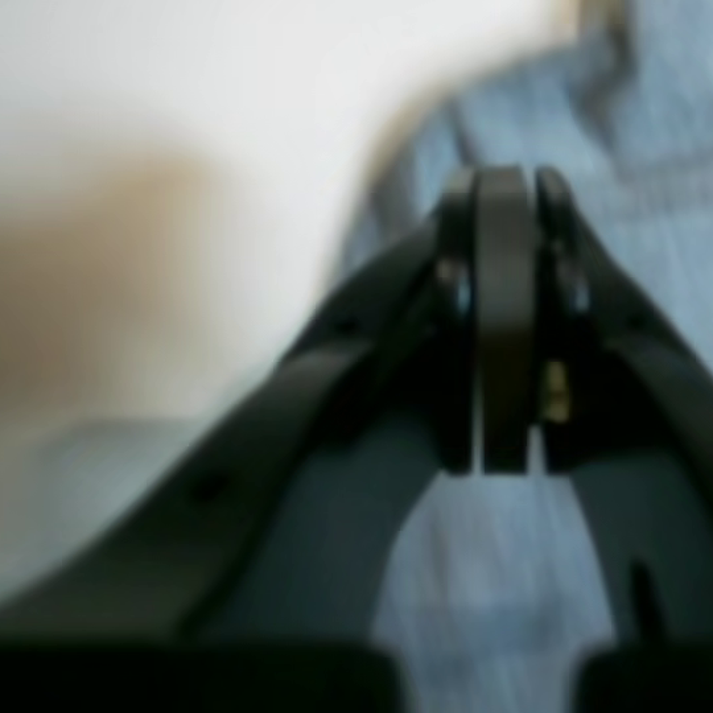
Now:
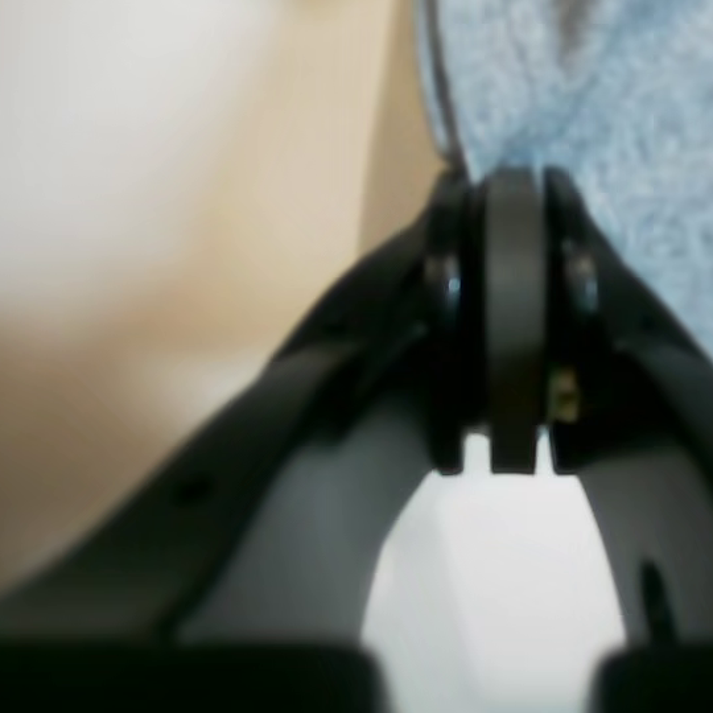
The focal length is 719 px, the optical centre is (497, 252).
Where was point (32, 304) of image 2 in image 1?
[47, 120]
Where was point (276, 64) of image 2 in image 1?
out of view
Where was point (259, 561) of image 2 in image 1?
on the gripper
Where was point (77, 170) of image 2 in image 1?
out of view
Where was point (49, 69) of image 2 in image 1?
out of view
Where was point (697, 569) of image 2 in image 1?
on the gripper
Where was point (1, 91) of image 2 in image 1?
out of view
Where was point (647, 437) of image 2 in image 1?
on the gripper
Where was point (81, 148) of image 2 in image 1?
out of view
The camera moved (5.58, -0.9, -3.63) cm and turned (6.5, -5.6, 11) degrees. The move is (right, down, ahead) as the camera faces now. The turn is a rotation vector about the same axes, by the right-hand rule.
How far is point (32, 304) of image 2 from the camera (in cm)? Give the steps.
Match in image 1: (47, 120)
Lens distortion: small
With the camera's turn undone = (47, 120) rotated by (-6.5, 5.6, -11) degrees = (134, 283)
Shift in x = 134 - 32 = 102 px
Pixels from centre = 134 - 497 = -363 px
Depth = (focal length * move right - pixels from centre * move ahead) / shift = (719 * 5.58 - (-363) * (-3.63)) / 102 = (4012.02 - 1317.69) / 102 = 2694.33 / 102 = 26.4 cm
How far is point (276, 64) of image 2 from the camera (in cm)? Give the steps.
Match in image 1: out of view, so can't triangulate
Depth by eye: about 27.5 cm
